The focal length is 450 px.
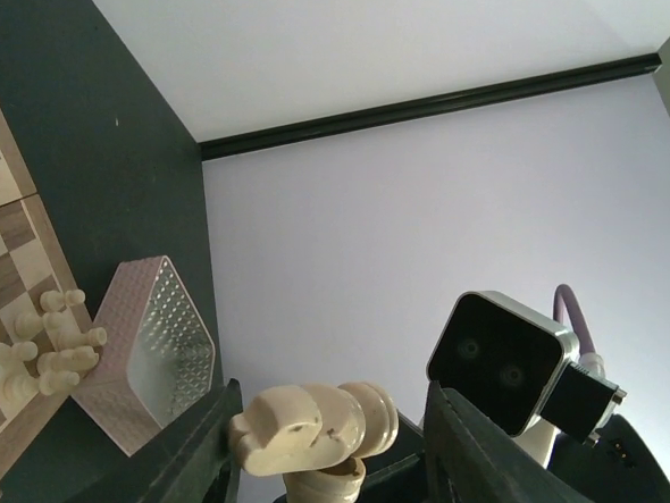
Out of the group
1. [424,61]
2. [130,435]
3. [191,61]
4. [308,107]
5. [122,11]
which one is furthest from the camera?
[308,107]

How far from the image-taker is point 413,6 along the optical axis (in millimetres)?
677

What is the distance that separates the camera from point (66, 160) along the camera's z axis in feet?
1.386

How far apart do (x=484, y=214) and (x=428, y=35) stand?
33.3 cm

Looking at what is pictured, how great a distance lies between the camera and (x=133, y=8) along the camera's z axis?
59.8cm

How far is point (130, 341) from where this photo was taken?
15.26 inches

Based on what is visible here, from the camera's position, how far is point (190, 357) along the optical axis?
0.587m

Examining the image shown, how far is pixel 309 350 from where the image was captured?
805mm

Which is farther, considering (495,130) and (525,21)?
(495,130)

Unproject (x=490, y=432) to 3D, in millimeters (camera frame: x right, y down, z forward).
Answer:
(24, 28, 69)

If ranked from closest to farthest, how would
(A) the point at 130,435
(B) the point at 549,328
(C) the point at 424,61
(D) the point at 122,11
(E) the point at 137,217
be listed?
1. (B) the point at 549,328
2. (A) the point at 130,435
3. (E) the point at 137,217
4. (D) the point at 122,11
5. (C) the point at 424,61

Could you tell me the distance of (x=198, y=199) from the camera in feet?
2.657

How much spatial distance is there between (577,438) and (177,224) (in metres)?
0.636

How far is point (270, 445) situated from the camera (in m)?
0.077

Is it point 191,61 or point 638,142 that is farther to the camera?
point 638,142

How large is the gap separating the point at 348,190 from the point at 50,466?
0.676 m

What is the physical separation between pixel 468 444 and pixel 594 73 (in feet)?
3.396

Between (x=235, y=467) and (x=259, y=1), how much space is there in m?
0.669

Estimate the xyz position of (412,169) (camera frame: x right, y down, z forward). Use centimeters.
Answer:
(15.5, -16.3, 89.2)

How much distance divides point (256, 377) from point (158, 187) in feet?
1.225

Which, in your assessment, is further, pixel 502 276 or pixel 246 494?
pixel 502 276

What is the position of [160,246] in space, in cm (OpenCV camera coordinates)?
(-23.7, -0.6, 60.2)

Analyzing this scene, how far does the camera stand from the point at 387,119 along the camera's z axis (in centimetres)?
91.3
